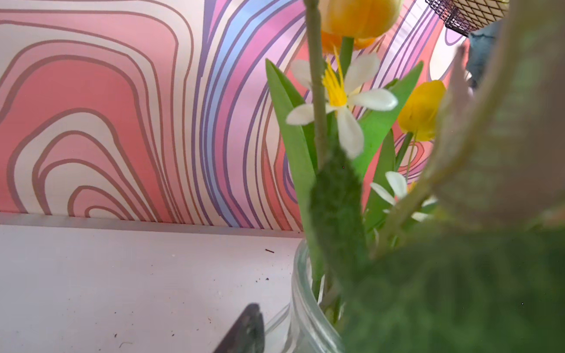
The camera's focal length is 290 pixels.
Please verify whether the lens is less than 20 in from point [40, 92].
yep
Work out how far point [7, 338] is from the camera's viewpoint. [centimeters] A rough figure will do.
25 cm
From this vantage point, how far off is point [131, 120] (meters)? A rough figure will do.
0.34 m
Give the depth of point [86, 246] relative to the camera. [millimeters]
328 mm
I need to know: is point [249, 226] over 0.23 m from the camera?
yep
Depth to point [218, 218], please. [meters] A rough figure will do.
0.45 m
